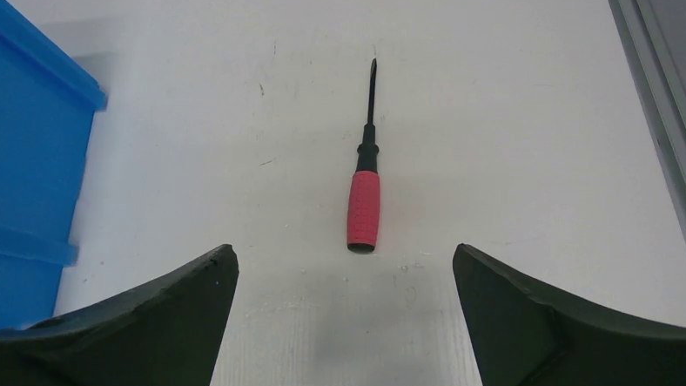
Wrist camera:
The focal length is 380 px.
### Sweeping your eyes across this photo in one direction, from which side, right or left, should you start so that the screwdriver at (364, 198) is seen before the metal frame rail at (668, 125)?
left

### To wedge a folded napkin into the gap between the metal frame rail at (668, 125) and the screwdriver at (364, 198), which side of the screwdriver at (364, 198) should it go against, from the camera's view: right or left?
right

